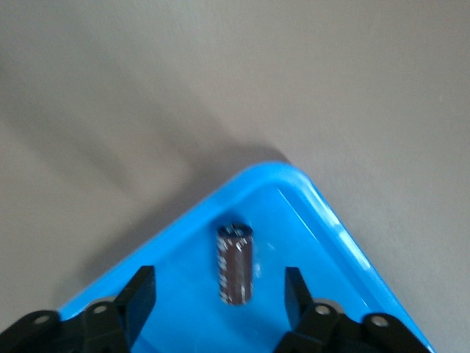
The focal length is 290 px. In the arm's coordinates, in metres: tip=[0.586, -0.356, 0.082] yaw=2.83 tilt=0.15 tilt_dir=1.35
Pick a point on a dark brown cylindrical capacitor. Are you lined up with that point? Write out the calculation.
Dark brown cylindrical capacitor: pixel (236, 235)
Spot straight below the gripper: (222, 242)
Error right in the image ≈ 0.011 m
Error up in the image ≈ 0.005 m
Image right, in the arm's axes = (cos(yaw), sin(yaw)) = (cos(2.83), sin(2.83)) = (-0.952, 0.307)
Image up, in the arm's axes = (-sin(yaw), cos(yaw)) = (-0.307, -0.952)
Move = error right * image right + error up * image up = 0.011 * (-0.952, 0.307) + 0.005 * (-0.307, -0.952) = (-0.012, -0.001) m
Goal = tip + move = (0.586, -0.356) + (-0.012, -0.001) = (0.574, -0.357) m
Length of the move = sqrt((-0.012)^2 + (-0.001)^2) = 0.012 m
Lined up (within 0.02 m)? 0.012 < 0.02, so yes
